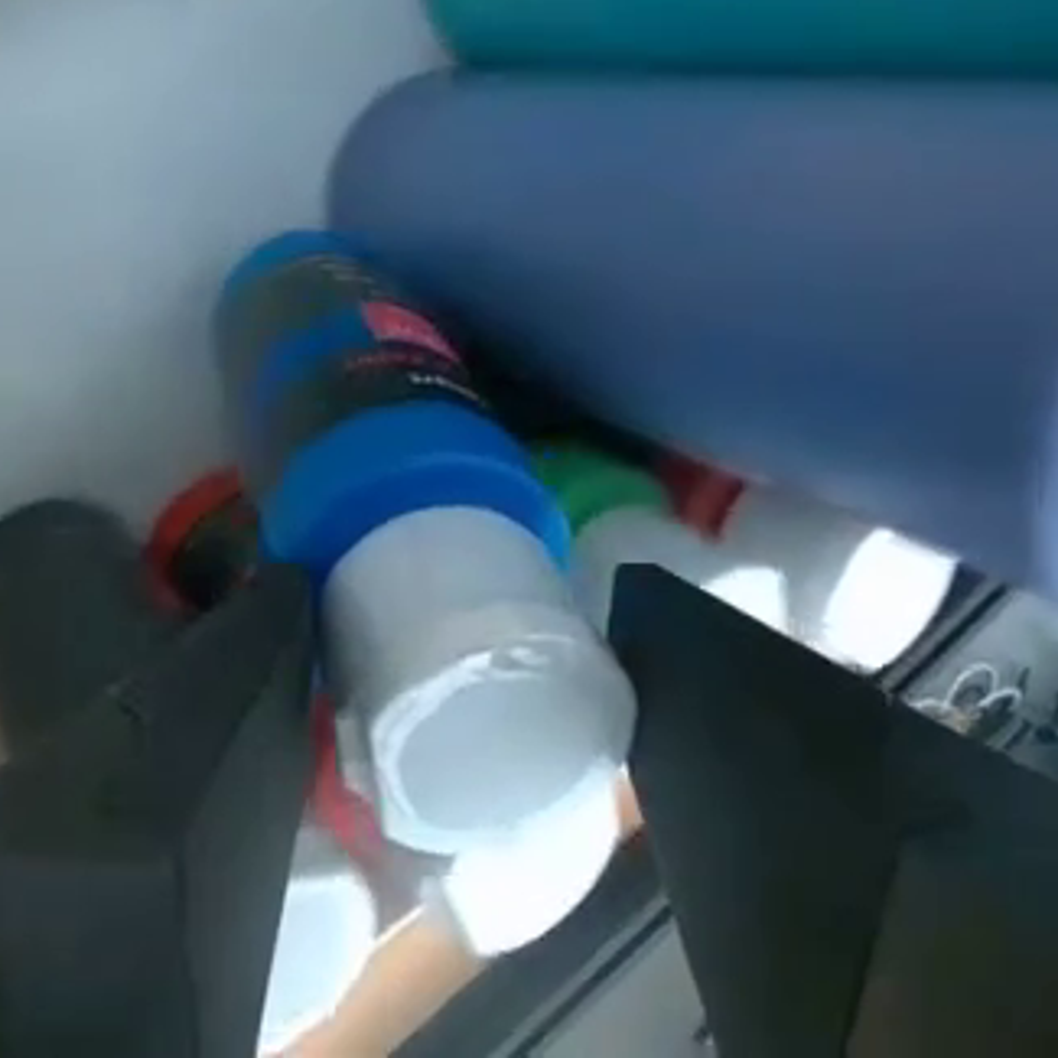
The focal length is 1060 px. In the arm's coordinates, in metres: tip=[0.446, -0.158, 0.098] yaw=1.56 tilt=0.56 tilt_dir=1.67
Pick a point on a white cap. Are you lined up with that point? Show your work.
White cap: pixel (463, 642)
Going straight down, the gripper lands at: (480, 656)
Offset right in the image ≈ -0.012 m
Offset up in the image ≈ 0.011 m
Image right, in the arm's axes = (cos(yaw), sin(yaw)) = (cos(1.56), sin(1.56)) = (0.011, 1.000)
Image up, in the arm's axes = (-sin(yaw), cos(yaw)) = (-1.000, 0.011)
Move = offset right · image right + offset up · image up = -0.012 · (0.011, 1.000) + 0.011 · (-1.000, 0.011) = (-0.011, -0.012) m
New position = tip + move = (0.446, -0.158) + (-0.011, -0.012) = (0.435, -0.170) m
Length of the move = √((-0.011)² + (-0.012)²) = 0.016 m
Lined up (within 0.02 m)? 0.016 < 0.02, so yes
